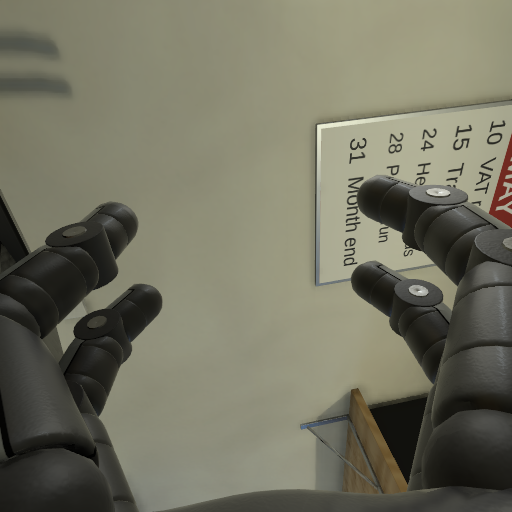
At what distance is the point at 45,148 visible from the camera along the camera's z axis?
52.9cm

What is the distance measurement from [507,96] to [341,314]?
1.731 ft

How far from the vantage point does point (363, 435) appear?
0.91m

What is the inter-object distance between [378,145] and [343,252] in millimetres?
218

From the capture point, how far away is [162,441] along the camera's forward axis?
0.93m

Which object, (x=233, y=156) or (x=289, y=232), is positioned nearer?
(x=233, y=156)

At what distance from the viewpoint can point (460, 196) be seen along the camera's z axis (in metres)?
0.10

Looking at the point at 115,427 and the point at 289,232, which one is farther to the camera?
the point at 115,427

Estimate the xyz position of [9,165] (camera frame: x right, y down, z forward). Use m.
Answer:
(-0.383, -0.141, 0.533)

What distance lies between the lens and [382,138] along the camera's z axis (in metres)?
0.60

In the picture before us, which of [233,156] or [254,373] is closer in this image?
[233,156]

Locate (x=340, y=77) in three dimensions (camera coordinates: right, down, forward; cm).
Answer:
(13.5, -28.6, 54.9)

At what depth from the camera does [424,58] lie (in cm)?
55.6

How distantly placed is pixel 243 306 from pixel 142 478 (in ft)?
2.21

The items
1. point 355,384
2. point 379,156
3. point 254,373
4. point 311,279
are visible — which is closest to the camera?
point 379,156

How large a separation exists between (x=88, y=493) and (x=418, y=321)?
0.10 meters

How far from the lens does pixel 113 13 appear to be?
462mm

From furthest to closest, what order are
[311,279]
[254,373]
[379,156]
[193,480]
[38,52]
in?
[193,480] → [254,373] → [311,279] → [379,156] → [38,52]

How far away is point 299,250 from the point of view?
70.0 cm

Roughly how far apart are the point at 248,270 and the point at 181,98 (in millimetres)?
339

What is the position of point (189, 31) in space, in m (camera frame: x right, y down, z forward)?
(-0.094, -0.318, 0.486)

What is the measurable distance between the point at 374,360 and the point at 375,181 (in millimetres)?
894

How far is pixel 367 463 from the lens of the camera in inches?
35.41
